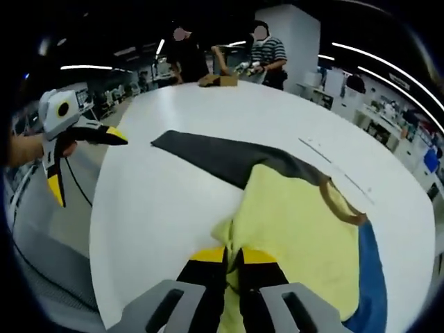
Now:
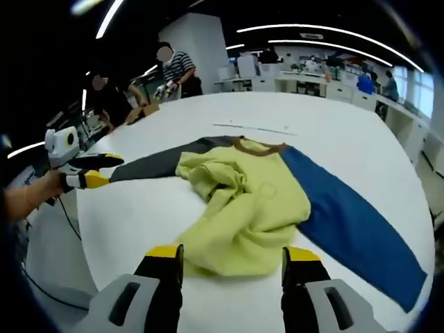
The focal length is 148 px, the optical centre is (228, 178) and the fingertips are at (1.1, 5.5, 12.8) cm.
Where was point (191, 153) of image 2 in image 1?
[271, 171]
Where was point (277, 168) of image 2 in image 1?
[350, 246]
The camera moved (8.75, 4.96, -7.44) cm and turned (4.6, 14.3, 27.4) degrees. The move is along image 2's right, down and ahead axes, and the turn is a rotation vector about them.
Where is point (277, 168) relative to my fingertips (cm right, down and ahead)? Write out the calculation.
In image 1: (350, 246)
Lens distortion: too large to triangulate
Depth by eye ≈ 26.5 cm
Right of the camera ≈ 9.1 cm
Down from the camera ≈ -1.9 cm
From the fingertips = (right, down, depth) − fingertips = (9.1, -1.9, 26.5) − (1.1, 5.5, 12.8) = (8.0, -7.4, 13.7) cm
Between the fingers? no
